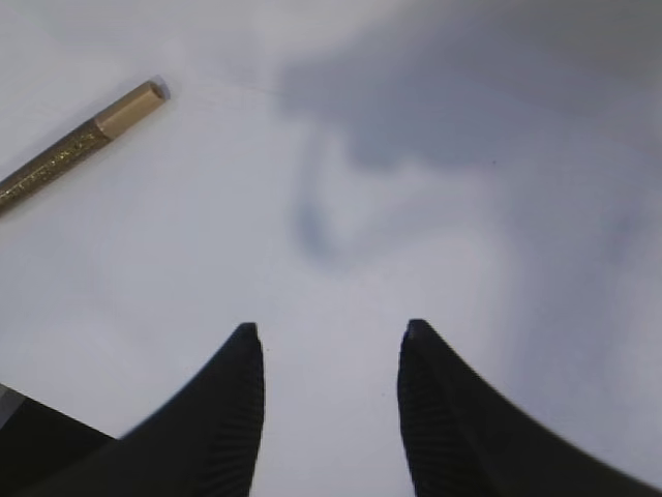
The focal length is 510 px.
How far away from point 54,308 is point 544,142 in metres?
0.263

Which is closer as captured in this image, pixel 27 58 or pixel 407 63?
pixel 407 63

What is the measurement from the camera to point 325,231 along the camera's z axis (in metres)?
0.248

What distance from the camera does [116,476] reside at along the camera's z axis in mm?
63

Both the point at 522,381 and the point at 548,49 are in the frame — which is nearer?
the point at 548,49

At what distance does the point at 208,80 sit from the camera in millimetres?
243

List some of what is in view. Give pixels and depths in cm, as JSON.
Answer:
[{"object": "gold glue", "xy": [77, 144], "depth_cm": 24.5}]

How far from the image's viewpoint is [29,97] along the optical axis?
0.257 meters

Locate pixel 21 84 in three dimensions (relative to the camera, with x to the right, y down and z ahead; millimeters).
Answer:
(-156, -72, 256)

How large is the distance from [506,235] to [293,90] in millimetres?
120

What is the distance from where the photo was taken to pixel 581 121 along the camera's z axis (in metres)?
0.224

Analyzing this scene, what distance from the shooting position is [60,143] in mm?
249

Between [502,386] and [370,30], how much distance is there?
0.591 ft

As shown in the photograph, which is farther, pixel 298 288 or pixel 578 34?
pixel 298 288

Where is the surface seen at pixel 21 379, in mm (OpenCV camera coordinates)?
(-176, 85, 288)

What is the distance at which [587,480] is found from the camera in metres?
0.061

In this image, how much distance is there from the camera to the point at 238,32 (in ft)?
0.777

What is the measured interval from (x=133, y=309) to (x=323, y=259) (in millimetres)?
106
